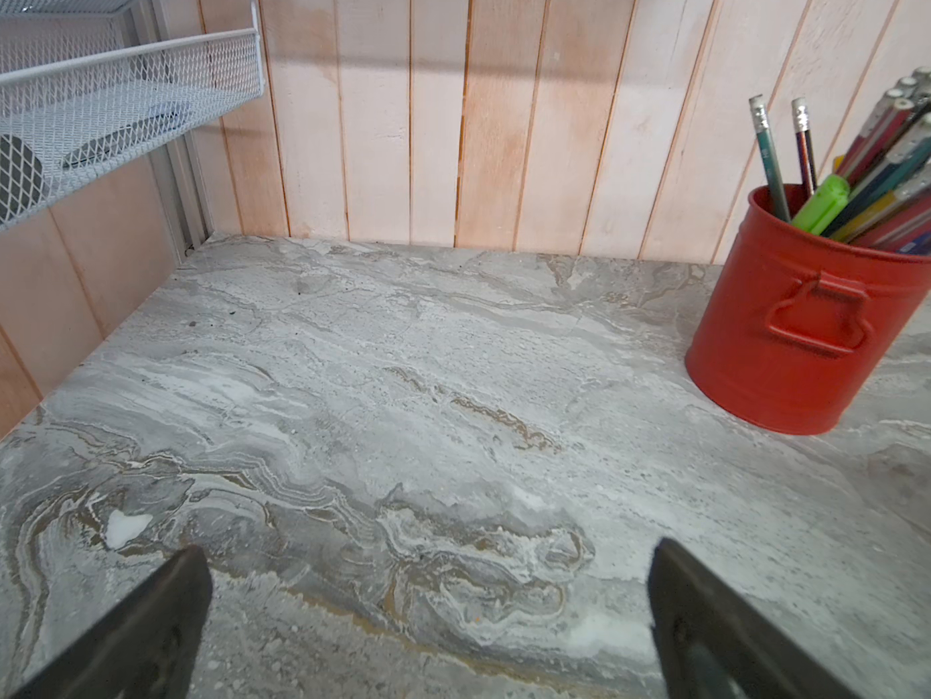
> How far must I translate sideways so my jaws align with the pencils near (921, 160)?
Right: 20.6 cm.
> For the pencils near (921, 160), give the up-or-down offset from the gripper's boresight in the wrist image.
Up: 5.4 cm.
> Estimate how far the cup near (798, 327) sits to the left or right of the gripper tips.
Right: 20.0 cm.
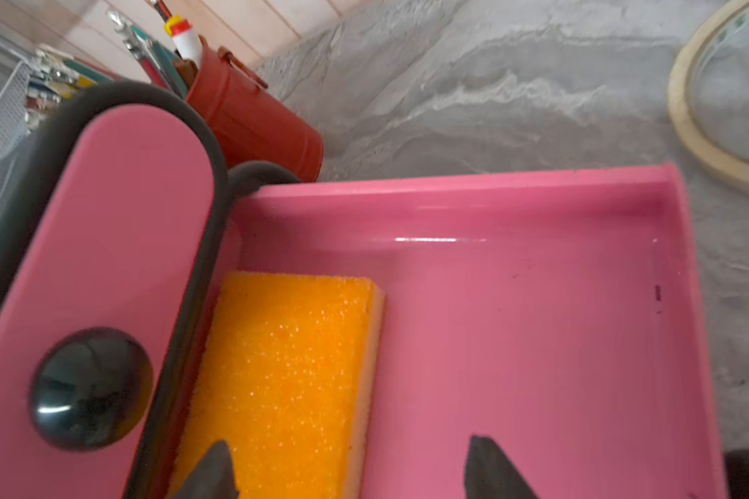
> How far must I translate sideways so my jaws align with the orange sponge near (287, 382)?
Left: 2.7 cm.
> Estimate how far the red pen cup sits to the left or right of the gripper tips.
Left: 7.7 cm.
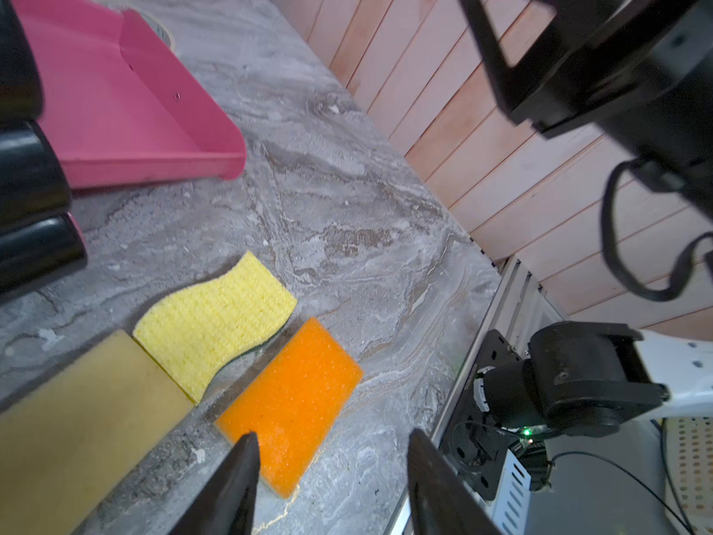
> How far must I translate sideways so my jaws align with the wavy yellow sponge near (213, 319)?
Left: 9.0 cm.
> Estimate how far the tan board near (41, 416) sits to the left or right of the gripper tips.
Left: 15.9 cm.
